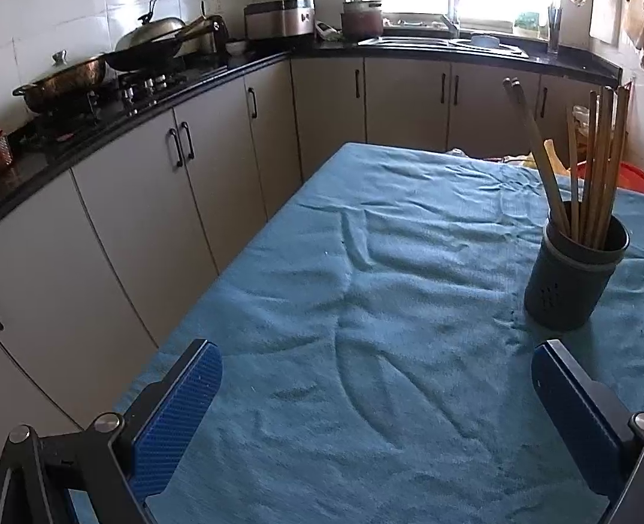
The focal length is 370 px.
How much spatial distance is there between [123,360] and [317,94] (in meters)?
1.353

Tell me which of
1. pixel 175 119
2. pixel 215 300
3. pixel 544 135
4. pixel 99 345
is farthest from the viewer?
pixel 544 135

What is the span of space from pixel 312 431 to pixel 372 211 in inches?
11.97

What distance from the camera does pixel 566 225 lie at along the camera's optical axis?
282mm

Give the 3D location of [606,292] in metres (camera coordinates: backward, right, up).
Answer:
(-0.319, 0.312, -0.040)

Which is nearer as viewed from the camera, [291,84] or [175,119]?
[175,119]

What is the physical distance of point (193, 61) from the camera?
1.490 m

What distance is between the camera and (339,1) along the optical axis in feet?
5.611

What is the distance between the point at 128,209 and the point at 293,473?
92.4 cm

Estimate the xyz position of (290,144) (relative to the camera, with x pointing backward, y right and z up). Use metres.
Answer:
(-1.722, -0.164, 0.564)

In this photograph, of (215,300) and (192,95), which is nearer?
(215,300)

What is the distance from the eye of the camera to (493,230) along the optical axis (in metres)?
0.427

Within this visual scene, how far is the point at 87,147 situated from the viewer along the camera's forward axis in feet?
2.492

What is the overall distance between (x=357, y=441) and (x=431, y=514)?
0.077 m

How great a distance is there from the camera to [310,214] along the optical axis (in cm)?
48.5

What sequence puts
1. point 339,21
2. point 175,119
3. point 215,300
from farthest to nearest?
1. point 339,21
2. point 175,119
3. point 215,300

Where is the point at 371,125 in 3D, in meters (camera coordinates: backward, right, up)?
(-1.578, 0.212, 0.615)

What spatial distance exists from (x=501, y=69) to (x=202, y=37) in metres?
1.444

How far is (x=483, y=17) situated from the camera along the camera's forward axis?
154.7cm

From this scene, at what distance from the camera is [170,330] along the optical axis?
1192mm

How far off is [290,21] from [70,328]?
1.472 m

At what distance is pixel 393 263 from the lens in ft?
1.306

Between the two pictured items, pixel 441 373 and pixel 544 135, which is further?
pixel 544 135
